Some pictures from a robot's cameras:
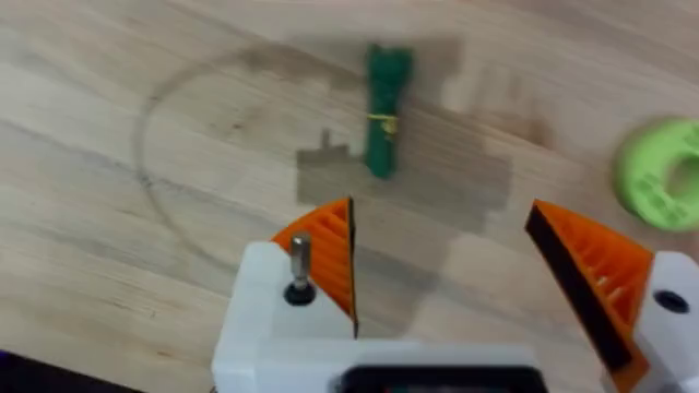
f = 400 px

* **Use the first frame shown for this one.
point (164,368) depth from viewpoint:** 0.255 m
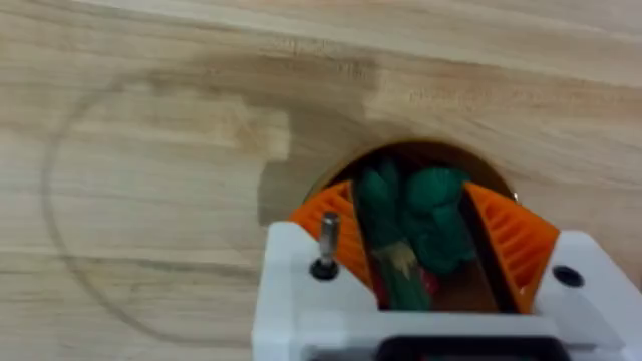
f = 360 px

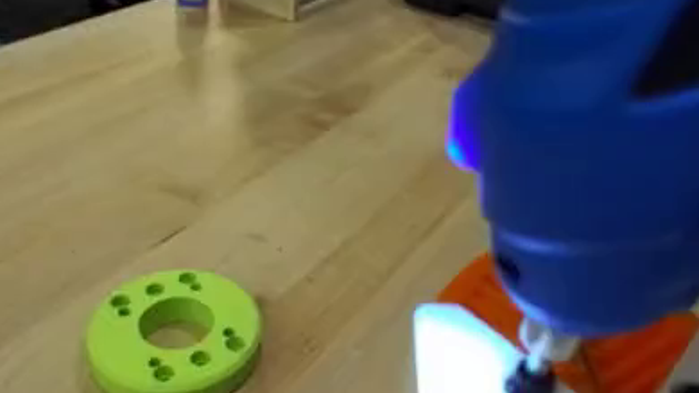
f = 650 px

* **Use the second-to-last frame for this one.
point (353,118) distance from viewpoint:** 0.275 m
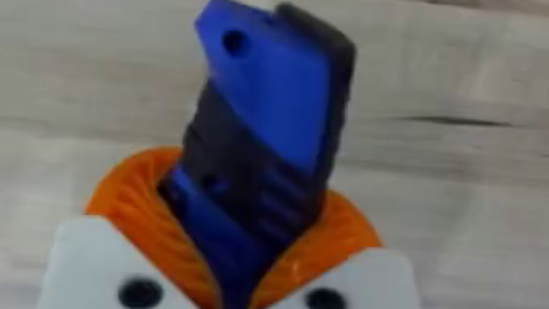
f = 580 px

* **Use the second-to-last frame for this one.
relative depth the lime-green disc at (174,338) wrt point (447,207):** -0.135 m
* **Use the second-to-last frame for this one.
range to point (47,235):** 0.429 m
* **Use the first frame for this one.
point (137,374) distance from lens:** 0.252 m
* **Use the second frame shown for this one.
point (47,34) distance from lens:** 0.246 m
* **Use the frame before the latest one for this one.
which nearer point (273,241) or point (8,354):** point (8,354)
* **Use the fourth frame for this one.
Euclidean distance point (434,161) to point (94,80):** 0.188 m
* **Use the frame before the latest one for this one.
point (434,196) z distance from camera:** 0.510 m
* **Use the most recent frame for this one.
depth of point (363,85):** 0.311 m
